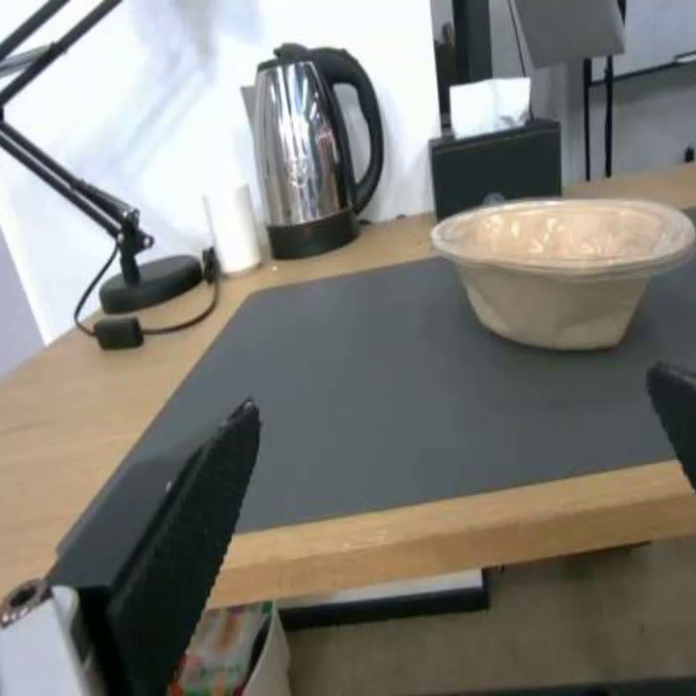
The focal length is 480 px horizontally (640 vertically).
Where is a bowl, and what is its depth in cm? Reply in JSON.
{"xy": [565, 266], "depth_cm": 28.9}
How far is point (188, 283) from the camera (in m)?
0.658
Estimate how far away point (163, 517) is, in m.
0.080
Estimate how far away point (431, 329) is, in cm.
40.8
